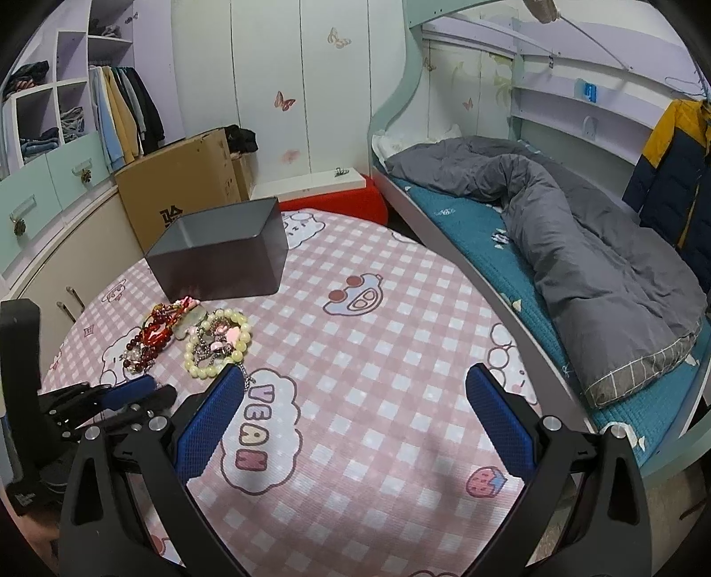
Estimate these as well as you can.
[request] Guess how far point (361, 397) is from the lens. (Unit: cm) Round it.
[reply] 18 centimeters
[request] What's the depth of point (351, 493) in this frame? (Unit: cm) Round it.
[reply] 13 centimeters
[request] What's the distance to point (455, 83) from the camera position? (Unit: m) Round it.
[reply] 1.34 meters
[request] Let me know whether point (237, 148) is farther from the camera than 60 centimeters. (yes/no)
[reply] yes
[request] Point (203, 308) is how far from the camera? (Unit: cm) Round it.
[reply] 25 centimeters
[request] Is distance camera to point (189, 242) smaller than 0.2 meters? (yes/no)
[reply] no
